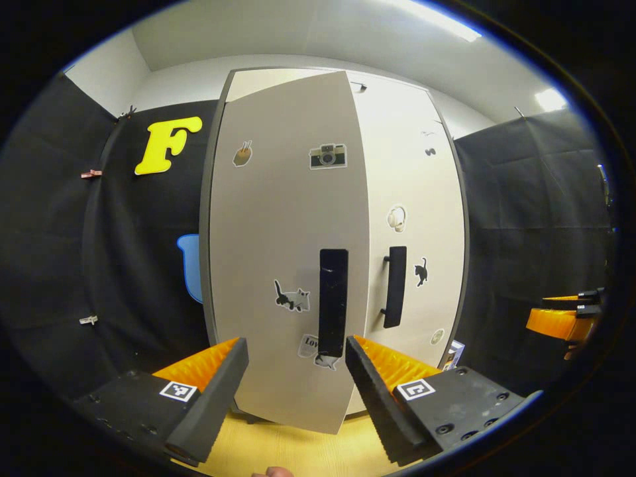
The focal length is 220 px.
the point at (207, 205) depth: 312 millimetres.
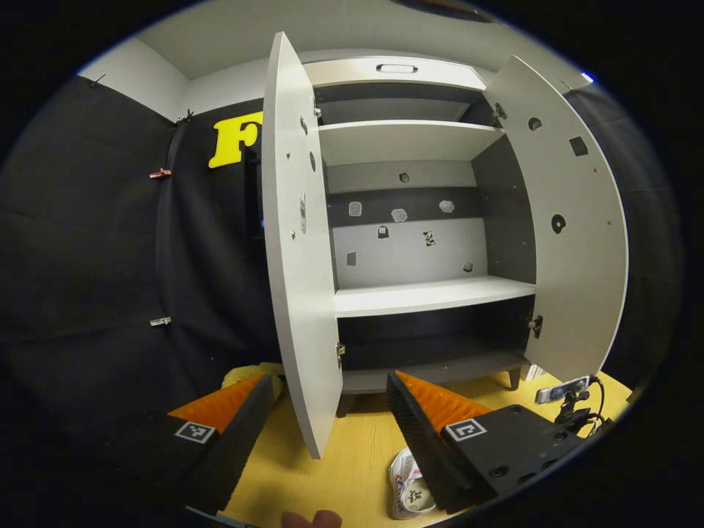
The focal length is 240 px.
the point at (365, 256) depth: 710 millimetres.
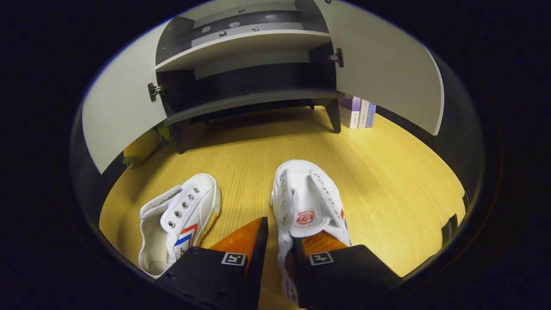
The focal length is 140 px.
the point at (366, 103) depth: 337 millimetres.
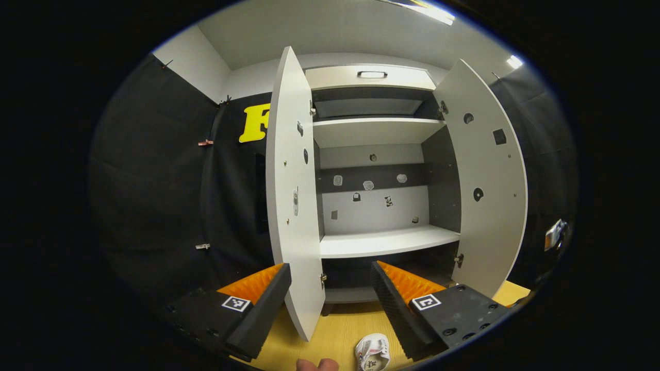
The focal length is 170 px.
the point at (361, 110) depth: 674 millimetres.
